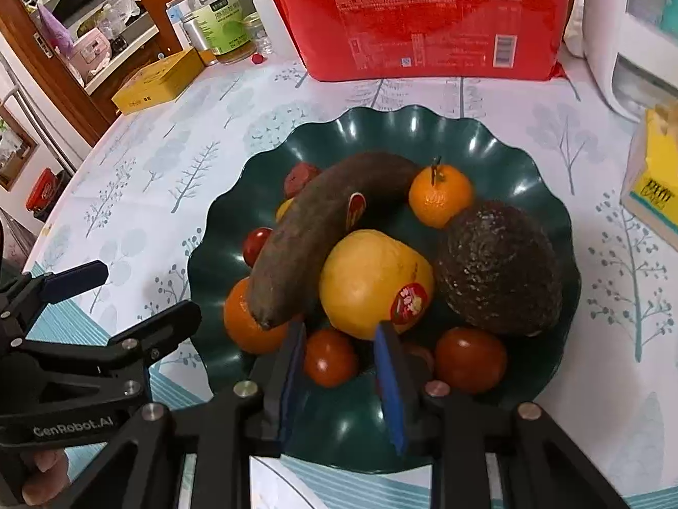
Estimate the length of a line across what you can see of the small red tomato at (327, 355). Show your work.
True span ~ 3.1 cm
Edges: (317, 329), (340, 385)
Span in the image = sqrt((340 - 317)**2 + (385 - 329)**2) = 61 px
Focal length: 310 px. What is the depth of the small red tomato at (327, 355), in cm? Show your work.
Depth = focal length * true span / span in the image = 310 * 3.1 / 61 = 15.8 cm
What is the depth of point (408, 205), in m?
0.197
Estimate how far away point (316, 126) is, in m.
0.234
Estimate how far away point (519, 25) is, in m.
0.192
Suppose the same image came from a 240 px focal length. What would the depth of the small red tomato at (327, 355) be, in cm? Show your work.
Depth = focal length * true span / span in the image = 240 * 3.1 / 61 = 12.2 cm
